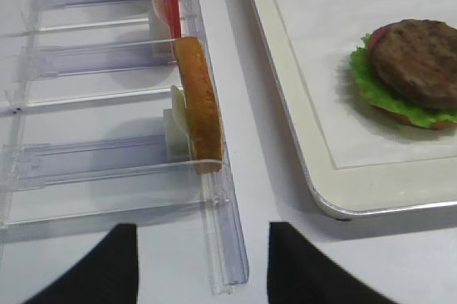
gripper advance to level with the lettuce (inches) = 10.4
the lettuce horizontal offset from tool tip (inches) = 6.4 to the right
